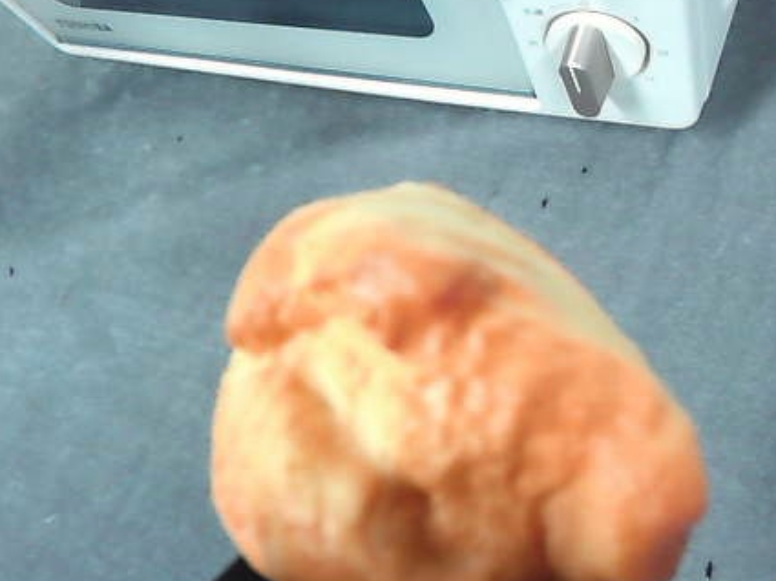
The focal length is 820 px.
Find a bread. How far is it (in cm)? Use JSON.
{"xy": [450, 439], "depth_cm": 7.6}
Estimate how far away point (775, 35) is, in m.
0.35
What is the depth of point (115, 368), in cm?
42.5
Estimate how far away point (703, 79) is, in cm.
29.7
